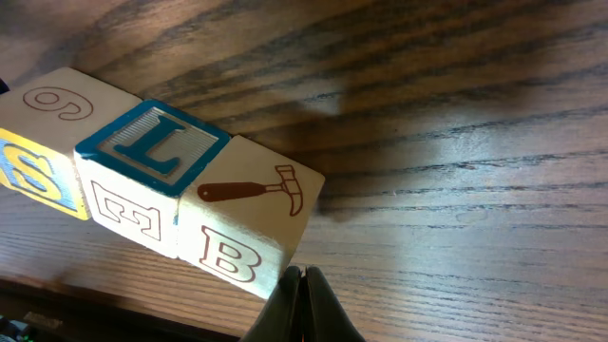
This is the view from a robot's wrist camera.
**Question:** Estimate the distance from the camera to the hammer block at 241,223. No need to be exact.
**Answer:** 7 cm

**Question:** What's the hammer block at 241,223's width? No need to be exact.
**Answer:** 3 cm

